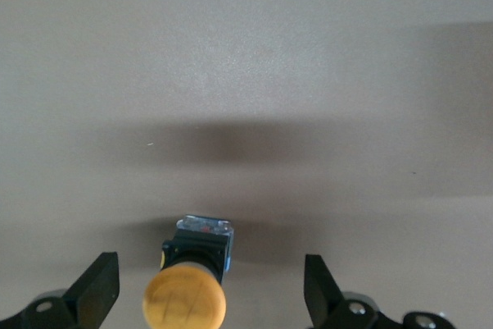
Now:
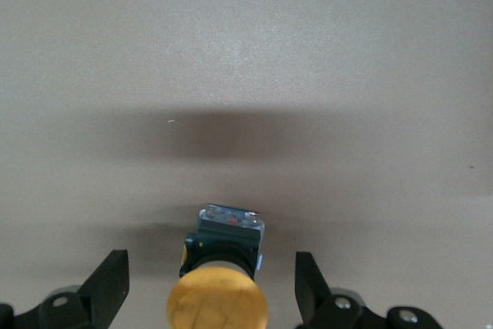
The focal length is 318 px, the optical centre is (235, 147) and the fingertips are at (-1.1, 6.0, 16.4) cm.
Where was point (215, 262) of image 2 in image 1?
[184, 263]
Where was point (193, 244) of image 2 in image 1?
[169, 249]
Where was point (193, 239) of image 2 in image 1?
[169, 245]
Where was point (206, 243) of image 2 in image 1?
[181, 248]
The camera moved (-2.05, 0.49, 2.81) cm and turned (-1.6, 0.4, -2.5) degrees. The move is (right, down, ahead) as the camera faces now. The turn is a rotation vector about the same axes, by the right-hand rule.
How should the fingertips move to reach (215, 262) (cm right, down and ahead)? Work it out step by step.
Match in image 1: (184, 263)
Lens distortion: small
Without the rotation = (184, 263) rotated by (1.6, -0.4, 2.5) degrees = (177, 251)
Disparity in x = 177 - 215 = -38 px
Pixels from centre = 177 - 235 = -58 px
Depth = (focal length * move right - pixels from centre * move ahead) / disparity = (318 * (-2.05) - (-58) * 2.81) / (-38) = (-651.9 - (-162.98)) / (-38) = -488.92 / (-38) = 12.9 cm
Right of the camera = (x - centre x) * depth / focal length = (215 - 235) * 12.9 / 318 = -0.8 cm
Down from the camera = (y - centre y) * depth / focal length = (262 - 147) * 12.9 / 318 = 4.7 cm
From the fingertips = (right, down, depth) - fingertips = (-0.8, 4.7, 12.9) - (-1.1, 6.0, 16.4) = (0.3, -1.3, -3.5) cm
Between the fingers? maybe
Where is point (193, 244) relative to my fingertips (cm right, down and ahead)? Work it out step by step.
Match in image 1: (169, 249)
Lens distortion: small
Without the rotation = (169, 249) rotated by (1.6, -0.4, 2.5) degrees = (163, 236)
Disparity in x = 163 - 193 = -30 px
Pixels from centre = 163 - 235 = -72 px
Depth = (focal length * move right - pixels from centre * move ahead) / disparity = (318 * (-2.05) - (-72) * 2.81) / (-30) = (-651.9 - (-202.32)) / (-30) = -449.58 / (-30) = 15.0 cm
Right of the camera = (x - centre x) * depth / focal length = (193 - 235) * 15.0 / 318 = -2.0 cm
Down from the camera = (y - centre y) * depth / focal length = (244 - 147) * 15.0 / 318 = 4.6 cm
From the fingertips = (right, down, depth) - fingertips = (-2.0, 4.6, 15.0) - (-1.1, 6.0, 16.4) = (-0.9, -1.4, -1.4) cm
Between the fingers? maybe
